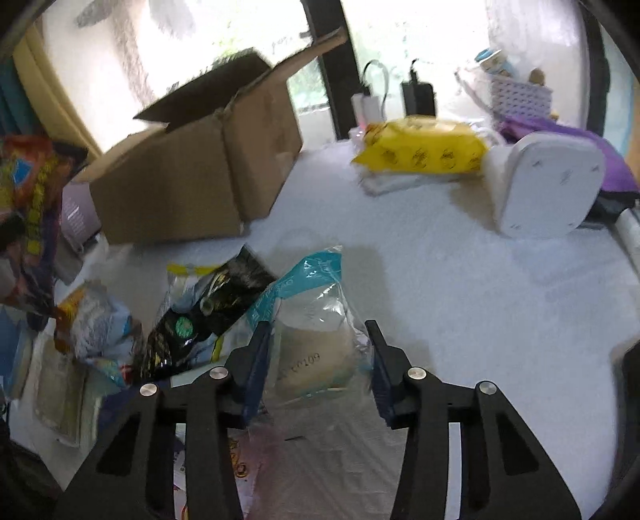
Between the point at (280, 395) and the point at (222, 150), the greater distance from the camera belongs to the point at (222, 150).
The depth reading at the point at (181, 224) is 0.23m.
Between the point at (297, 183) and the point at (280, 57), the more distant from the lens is the point at (280, 57).
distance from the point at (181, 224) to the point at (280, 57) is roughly 1.77m
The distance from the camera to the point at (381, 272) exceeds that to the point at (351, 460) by 0.08m.
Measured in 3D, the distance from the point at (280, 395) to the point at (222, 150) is 0.19m.
